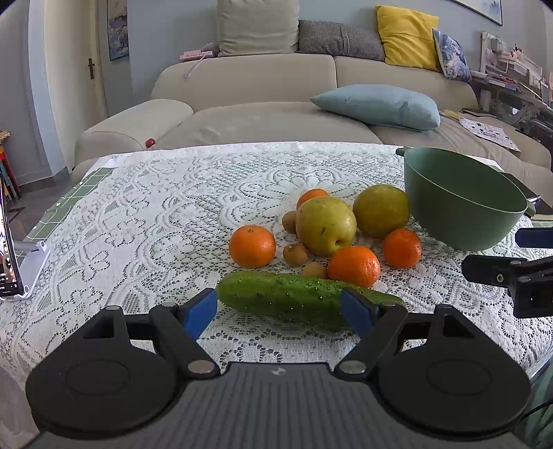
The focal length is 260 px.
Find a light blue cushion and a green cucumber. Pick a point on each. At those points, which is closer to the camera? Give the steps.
Light blue cushion: pixel (383, 105), depth ≈ 72.5 cm
Green cucumber: pixel (294, 298), depth ≈ 19.2 cm
Depths: 19.2 < 72.5
Closer to the camera: green cucumber
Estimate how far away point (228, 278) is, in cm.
21.1
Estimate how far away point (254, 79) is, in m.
1.142
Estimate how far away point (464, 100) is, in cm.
113.6
